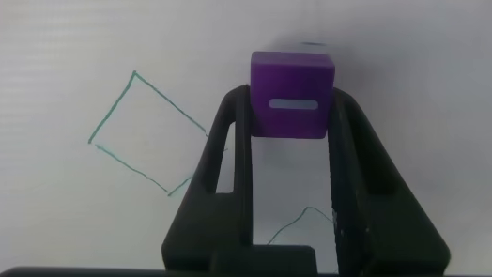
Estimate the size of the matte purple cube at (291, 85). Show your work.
Physical size ≈ 3.3 cm
Edge pixels: (290, 137), (293, 52)
Size in the image = √((293 − 290)² + (137 − 52)²) = 85 px
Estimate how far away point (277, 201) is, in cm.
16.3
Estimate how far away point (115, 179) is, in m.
0.155
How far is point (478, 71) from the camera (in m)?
0.133
